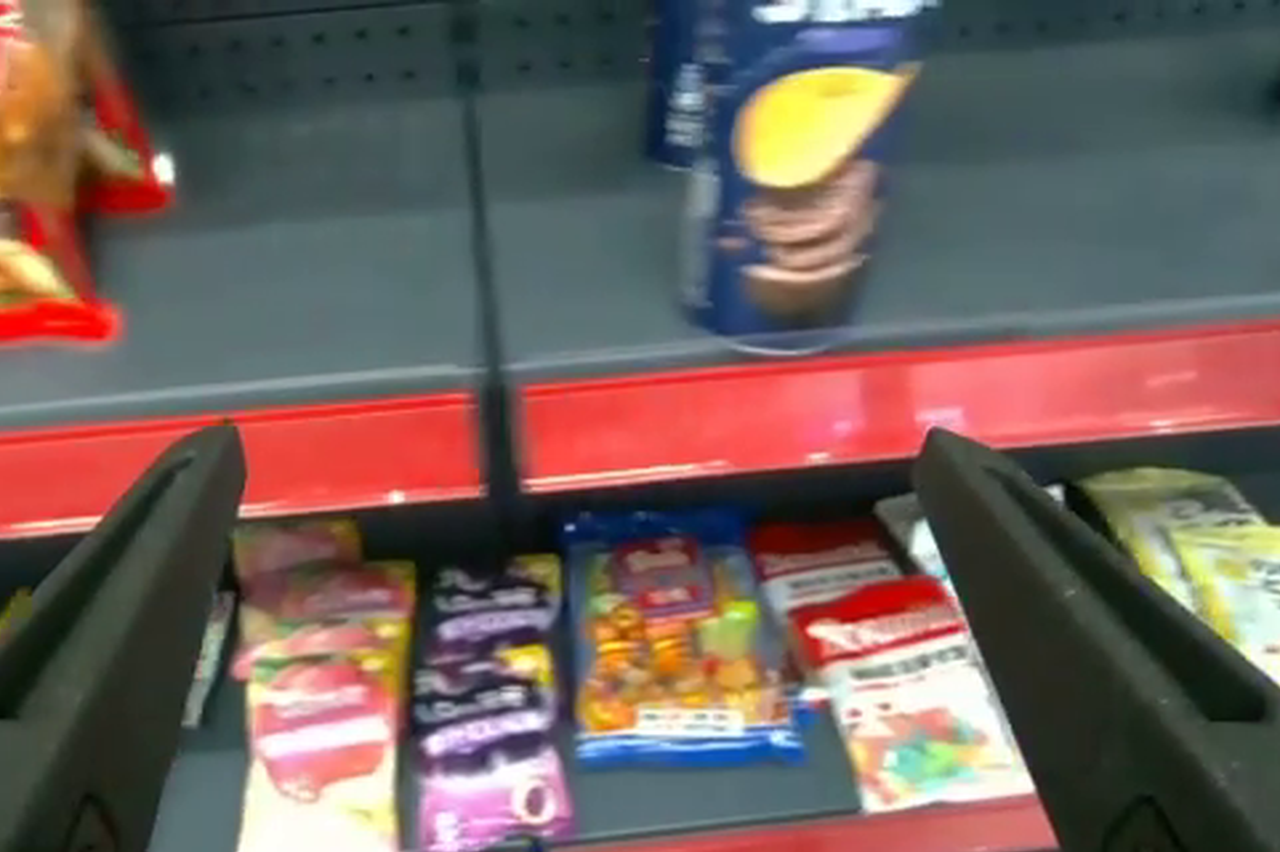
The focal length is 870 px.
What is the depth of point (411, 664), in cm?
72.4
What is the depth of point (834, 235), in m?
0.289
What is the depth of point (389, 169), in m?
0.476
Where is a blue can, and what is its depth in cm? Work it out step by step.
Location: (807, 62)
Edge pixels: (694, 164), (885, 179)
Apparent size = √((885 - 694)² + (179 - 164)²) = 192 px
Physical size ≈ 6.2 cm
Depth = focal length × physical size / apparent size = 870 × 6.2 / 192 = 28.1 cm
